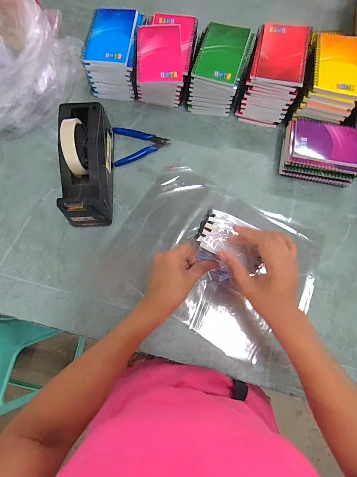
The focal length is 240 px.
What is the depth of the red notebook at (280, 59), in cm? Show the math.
Opposite edges: (286, 24), (276, 83)
Actual span ≈ 11.1 cm
Apparent span = √((286 - 276)² + (83 - 24)²) = 60 px
Distance = focal length · actual span / apparent span = 240 · 11.1 / 60 = 44.4 cm
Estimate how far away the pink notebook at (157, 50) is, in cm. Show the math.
Opposite edges: (159, 24), (159, 82)
Actual span ≈ 10.8 cm
Apparent span = 82 - 24 = 58 px
Distance = focal length · actual span / apparent span = 240 · 10.8 / 58 = 44.7 cm
